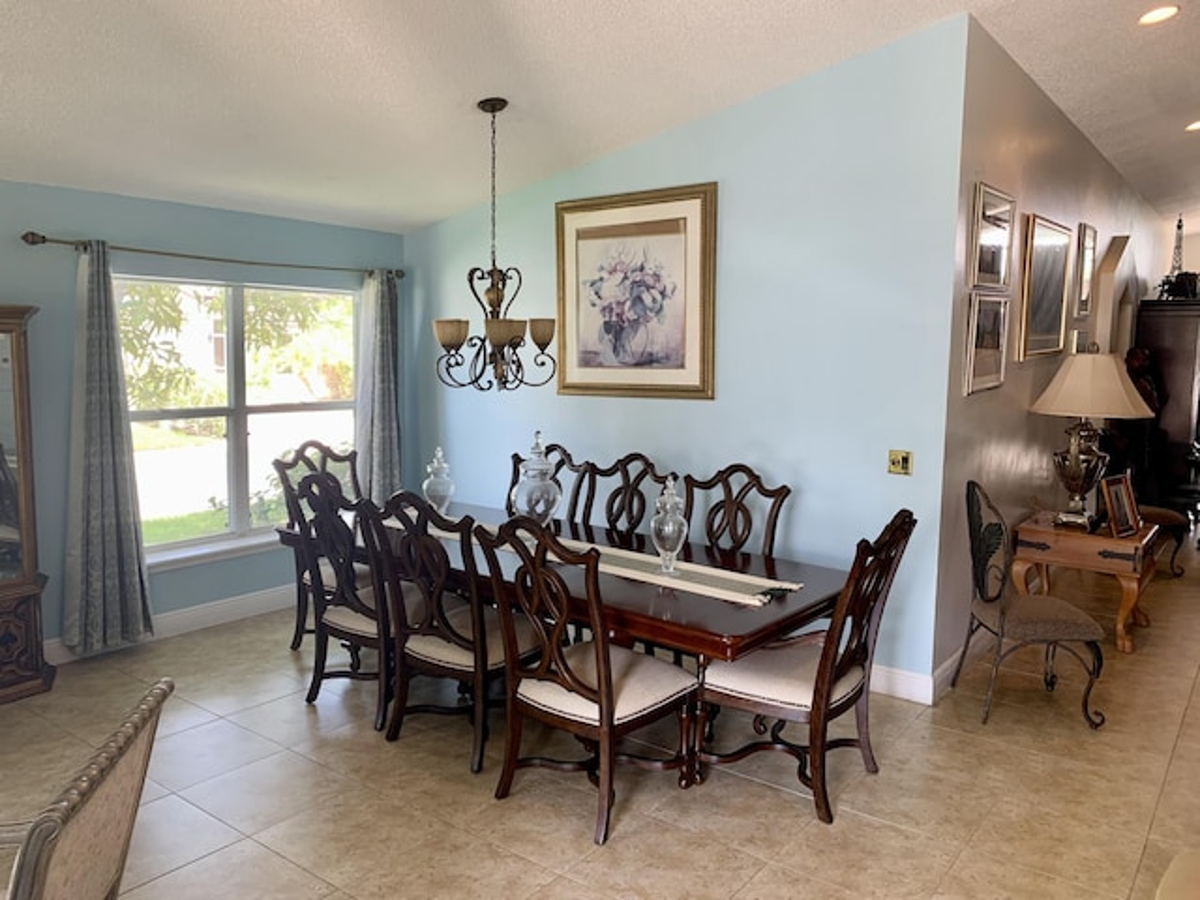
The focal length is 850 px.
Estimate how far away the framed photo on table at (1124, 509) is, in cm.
420.7
